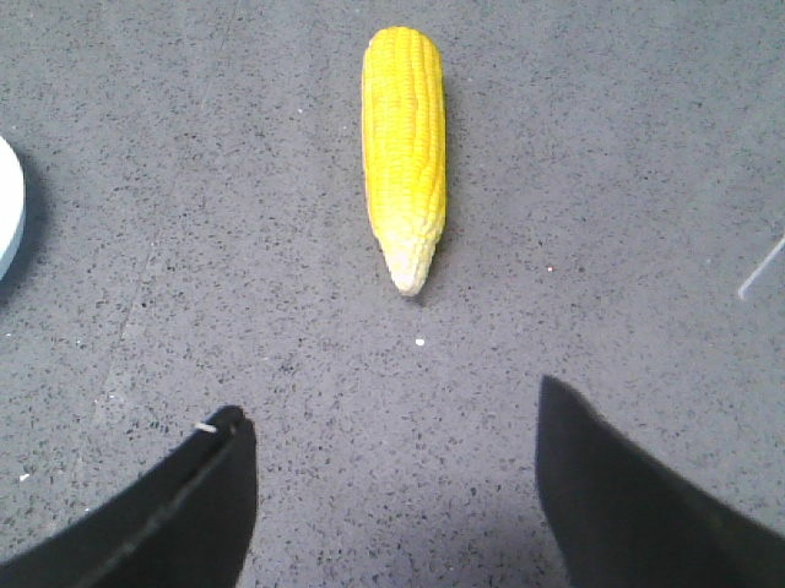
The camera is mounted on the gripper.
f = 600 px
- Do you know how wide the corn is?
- I'd put it at 4.4 centimeters.
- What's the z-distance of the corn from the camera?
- It's 32.3 centimeters away.
